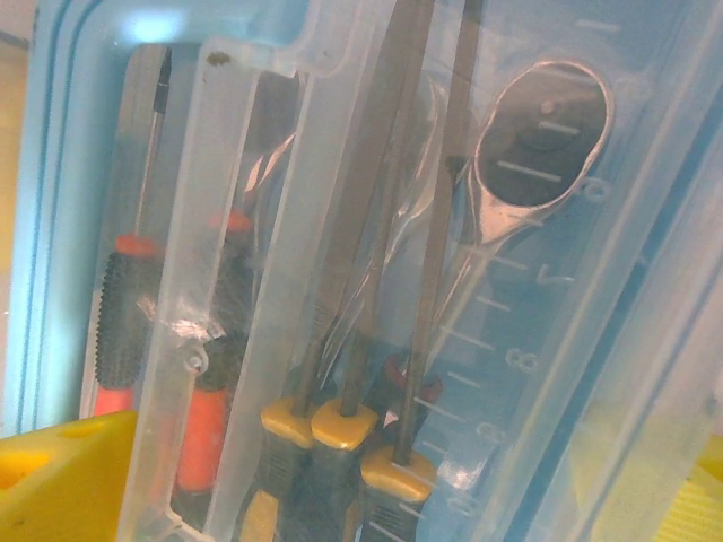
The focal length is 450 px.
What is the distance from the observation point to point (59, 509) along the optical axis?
0.212ft

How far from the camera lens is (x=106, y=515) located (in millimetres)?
76

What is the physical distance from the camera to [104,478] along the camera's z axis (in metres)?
0.075

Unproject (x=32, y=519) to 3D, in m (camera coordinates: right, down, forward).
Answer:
(-0.044, 0.034, 0.060)

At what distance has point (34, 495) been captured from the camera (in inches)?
2.37

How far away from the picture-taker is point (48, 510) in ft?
0.205

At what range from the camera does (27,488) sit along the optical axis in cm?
6.1

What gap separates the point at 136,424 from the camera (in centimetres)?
8.6

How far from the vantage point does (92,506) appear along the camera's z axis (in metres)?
0.072

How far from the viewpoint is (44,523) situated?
0.062 meters

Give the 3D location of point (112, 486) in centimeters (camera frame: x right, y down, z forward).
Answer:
(-4.3, 3.8, 7.7)
